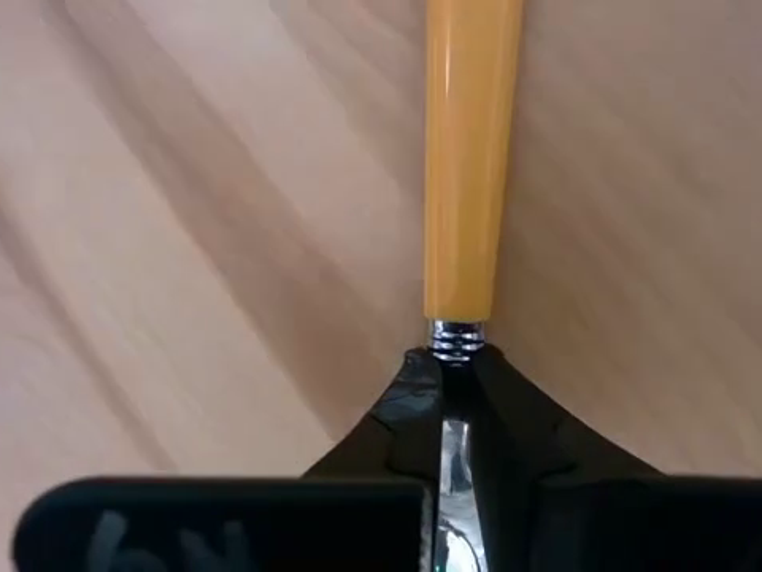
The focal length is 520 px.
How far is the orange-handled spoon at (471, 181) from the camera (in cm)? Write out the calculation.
Real size ~ 1.6 cm
Edges: (424, 181), (505, 182)
Size in the image = sqrt((505 - 424)**2 + (182 - 181)**2) = 81 px
Distance = focal length * real size / size in the image = 520 * 1.6 / 81 = 10.3 cm
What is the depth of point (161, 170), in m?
0.124
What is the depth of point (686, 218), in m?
0.100
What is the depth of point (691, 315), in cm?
10.2
